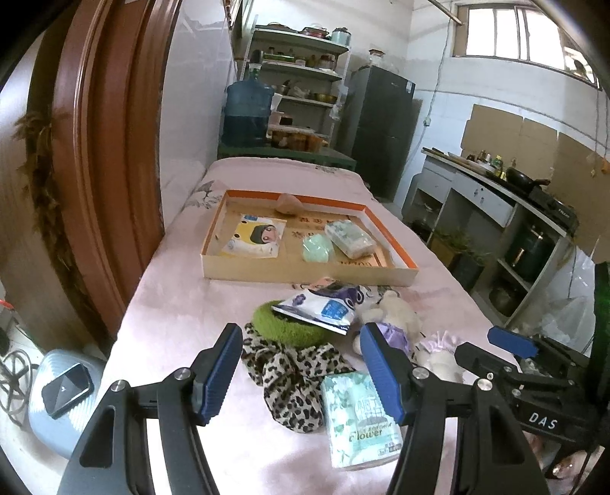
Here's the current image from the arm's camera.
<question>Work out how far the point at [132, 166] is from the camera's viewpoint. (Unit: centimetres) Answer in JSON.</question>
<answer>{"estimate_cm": 20.5}</answer>
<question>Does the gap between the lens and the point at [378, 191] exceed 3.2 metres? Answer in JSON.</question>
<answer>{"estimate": false}</answer>
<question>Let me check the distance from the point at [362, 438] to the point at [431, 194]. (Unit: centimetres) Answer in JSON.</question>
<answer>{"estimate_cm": 172.4}</answer>
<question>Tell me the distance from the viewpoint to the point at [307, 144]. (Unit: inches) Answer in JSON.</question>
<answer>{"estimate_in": 48.4}</answer>
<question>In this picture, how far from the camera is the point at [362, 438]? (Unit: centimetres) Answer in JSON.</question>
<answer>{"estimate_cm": 12.5}</answer>
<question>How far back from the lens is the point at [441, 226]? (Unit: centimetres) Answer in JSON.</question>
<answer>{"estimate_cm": 141.8}</answer>
